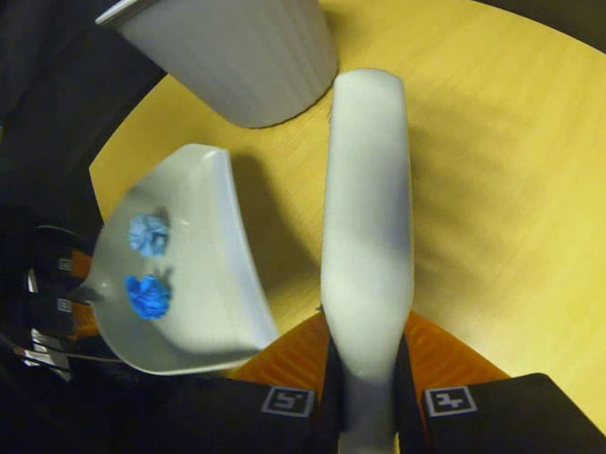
Estimate how far from the lens the bin at (239, 29) is. Give it in m. A rough figure will do.
0.16 m.
How far is the spot at pixel (495, 87) to the bin at (239, 29), in m? A rough figure will do.
0.25 m.
How far from the camera would you say the spot at pixel (580, 117) is, in m? A rough figure will do.
0.17 m.
What's the distance to the spot at pixel (282, 343) from the camera position, in m? A rough figure will do.
0.11 m.
How far away does the spot at pixel (495, 87) sit from the point where this was shot, in m? A rough figure will do.
0.21 m.
